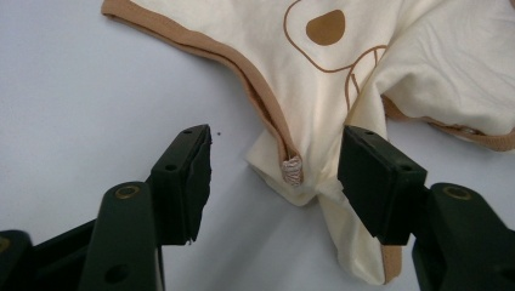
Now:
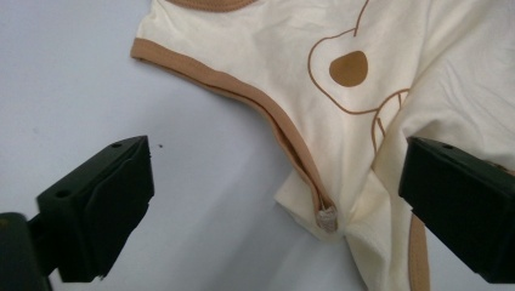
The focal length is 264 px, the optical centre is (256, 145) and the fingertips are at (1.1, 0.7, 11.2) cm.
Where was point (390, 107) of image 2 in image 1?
[365, 63]
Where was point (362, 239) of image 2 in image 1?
[335, 200]
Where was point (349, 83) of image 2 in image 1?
[325, 41]
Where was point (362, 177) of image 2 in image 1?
[334, 134]
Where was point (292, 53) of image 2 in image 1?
[268, 13]
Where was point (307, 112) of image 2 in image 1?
[281, 69]
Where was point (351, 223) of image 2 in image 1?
[322, 182]
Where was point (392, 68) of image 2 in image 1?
[370, 24]
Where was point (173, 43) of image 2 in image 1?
[147, 2]
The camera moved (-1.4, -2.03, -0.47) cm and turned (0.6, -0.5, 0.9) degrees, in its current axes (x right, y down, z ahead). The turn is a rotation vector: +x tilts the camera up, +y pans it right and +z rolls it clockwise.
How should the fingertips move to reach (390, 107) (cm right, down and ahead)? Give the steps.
Same point in image 1: (365, 63)
Lens distortion: small
Corrected for the turn = (365, 63) rotated by (-0.6, 0.5, -0.9) degrees = (366, 64)
Shift in y = 64 - 107 = -43 px
Pixels from centre = 64 - 145 = -81 px
Depth = (focal length * move down - pixels from centre * move ahead) / shift = (264 * (-2.03) - (-81) * (-0.47)) / (-43) = (-535.92 - 38.07) / (-43) = -573.99 / (-43) = 13.3 cm
Right of the camera = (x - centre x) * depth / focal length = (390 - 256) * 13.3 / 264 = 6.8 cm
Down from the camera = (y - centre y) * depth / focal length = (107 - 145) * 13.3 / 264 = -1.9 cm
From the fingertips = (right, down, depth) - fingertips = (6.8, -1.9, 13.3) - (1.1, 0.7, 11.2) = (5.7, -2.6, 2.1) cm
Between the fingers? no
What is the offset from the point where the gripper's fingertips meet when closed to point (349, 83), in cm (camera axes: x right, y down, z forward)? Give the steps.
Same point in image 1: (325, 41)
Lens distortion: small
Corrected for the turn = (325, 41) rotated by (-0.6, 0.5, -0.9) degrees = (326, 43)
Shift in y = 43 - 83 = -40 px
Pixels from centre = 43 - 145 = -102 px
Depth = (focal length * move down - pixels from centre * move ahead) / shift = (264 * (-2.03) - (-102) * (-0.47)) / (-40) = (-535.92 - 47.94) / (-40) = -583.86 / (-40) = 14.6 cm
Right of the camera = (x - centre x) * depth / focal length = (349 - 256) * 14.6 / 264 = 5.1 cm
Down from the camera = (y - centre y) * depth / focal length = (83 - 145) * 14.6 / 264 = -3.4 cm
From the fingertips = (right, down, depth) - fingertips = (5.1, -3.4, 14.6) - (1.1, 0.7, 11.2) = (4.0, -4.1, 3.4) cm
Between the fingers? no
